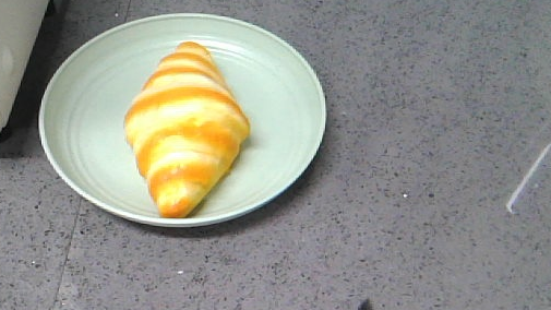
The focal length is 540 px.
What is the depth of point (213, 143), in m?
0.338
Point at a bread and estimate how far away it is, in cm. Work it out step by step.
Location: (186, 122)
Edges: (135, 157), (235, 100)
Apparent size = √((235 − 135)² + (157 − 100)²) = 115 px
Real size ≈ 7.4 cm
Depth = focal length × real size / apparent size = 540 × 7.4 / 115 = 34.7 cm
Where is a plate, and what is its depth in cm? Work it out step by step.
Location: (91, 92)
Edges: (40, 133), (325, 107)
Apparent size = √((325 − 40)² + (133 − 107)²) = 286 px
Real size ≈ 19.2 cm
Depth = focal length × real size / apparent size = 540 × 19.2 / 286 = 36.3 cm
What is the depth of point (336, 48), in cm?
44.7
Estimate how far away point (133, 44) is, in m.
0.419
